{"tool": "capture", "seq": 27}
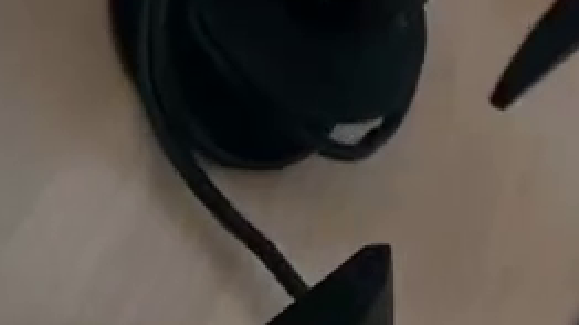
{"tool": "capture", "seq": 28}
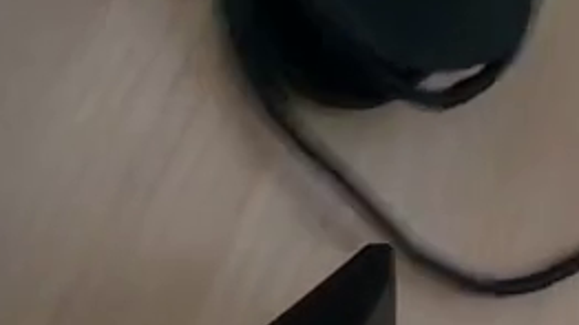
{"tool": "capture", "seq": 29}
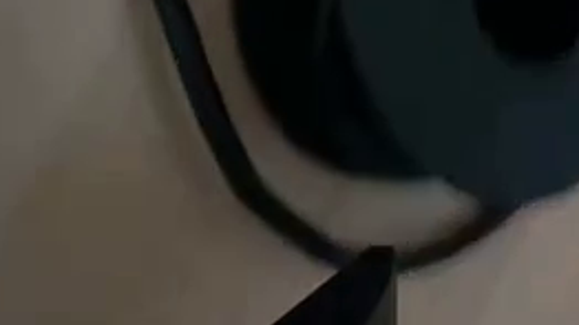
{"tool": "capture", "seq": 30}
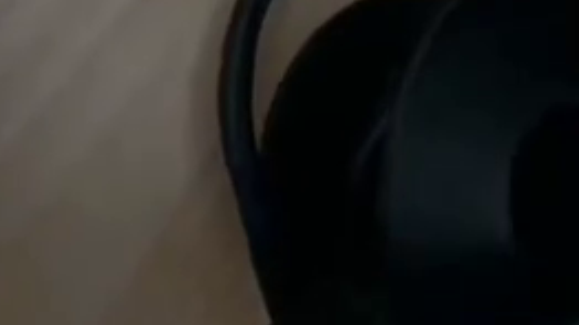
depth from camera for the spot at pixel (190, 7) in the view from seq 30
10.6 centimetres.
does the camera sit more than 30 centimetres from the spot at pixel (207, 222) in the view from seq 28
No.
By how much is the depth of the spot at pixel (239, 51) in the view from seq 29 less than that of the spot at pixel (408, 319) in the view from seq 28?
4.5 centimetres.
